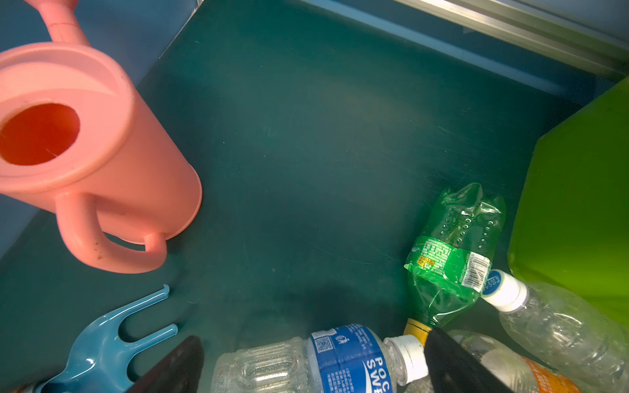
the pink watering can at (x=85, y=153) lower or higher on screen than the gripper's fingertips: higher
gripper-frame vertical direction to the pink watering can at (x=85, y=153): up
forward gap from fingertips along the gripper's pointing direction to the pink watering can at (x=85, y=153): 0.058 m
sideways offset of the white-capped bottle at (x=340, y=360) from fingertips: 0.023 m right
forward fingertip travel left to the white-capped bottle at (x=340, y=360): 0.034 m
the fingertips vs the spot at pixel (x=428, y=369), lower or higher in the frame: higher
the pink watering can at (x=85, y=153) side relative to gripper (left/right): left
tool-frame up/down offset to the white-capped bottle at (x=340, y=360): 0.065 m down
